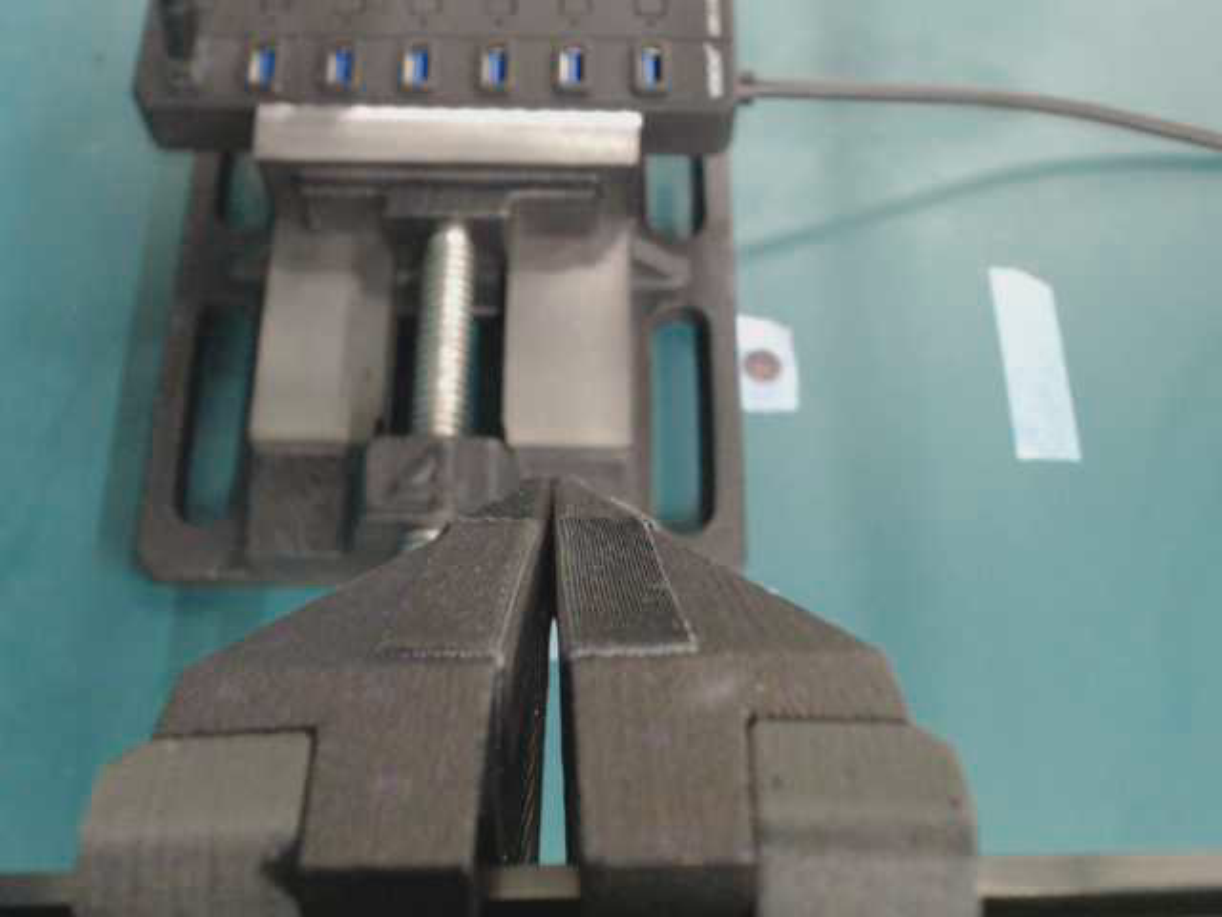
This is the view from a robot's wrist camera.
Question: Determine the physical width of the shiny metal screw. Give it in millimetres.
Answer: roughly 13 mm

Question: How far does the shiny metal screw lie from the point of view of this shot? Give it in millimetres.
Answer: roughly 301 mm

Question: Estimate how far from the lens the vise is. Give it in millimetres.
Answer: roughly 305 mm

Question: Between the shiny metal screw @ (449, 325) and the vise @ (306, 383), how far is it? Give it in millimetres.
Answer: roughly 39 mm

